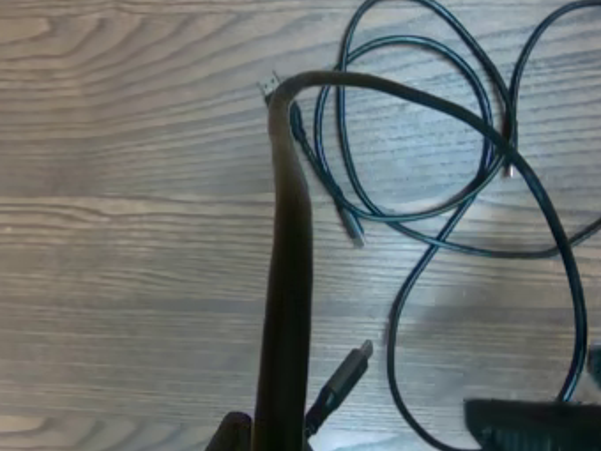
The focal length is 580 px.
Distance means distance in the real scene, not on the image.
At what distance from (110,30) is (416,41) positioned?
204 mm

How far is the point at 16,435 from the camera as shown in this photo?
40.7 cm

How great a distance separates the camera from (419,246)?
388mm

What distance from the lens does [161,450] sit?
40.4cm

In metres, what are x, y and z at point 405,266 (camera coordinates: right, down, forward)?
(0.070, 0.027, 0.389)

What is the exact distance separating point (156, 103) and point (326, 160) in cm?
12.1

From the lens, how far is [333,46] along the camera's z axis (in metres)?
0.381

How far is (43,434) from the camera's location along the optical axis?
1.332ft

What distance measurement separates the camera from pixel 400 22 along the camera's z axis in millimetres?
379

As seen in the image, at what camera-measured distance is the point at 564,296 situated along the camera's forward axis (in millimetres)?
387

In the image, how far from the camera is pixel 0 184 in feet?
1.296

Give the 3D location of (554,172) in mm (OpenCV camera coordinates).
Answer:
(164, -34, 382)

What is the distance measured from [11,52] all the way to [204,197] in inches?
6.64

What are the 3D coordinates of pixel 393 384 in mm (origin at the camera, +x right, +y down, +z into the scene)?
(63, 109, 393)

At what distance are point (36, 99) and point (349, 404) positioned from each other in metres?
0.303

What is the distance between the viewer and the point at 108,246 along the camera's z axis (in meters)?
0.395

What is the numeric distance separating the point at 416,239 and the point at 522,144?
91 millimetres

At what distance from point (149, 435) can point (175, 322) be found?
0.086 m
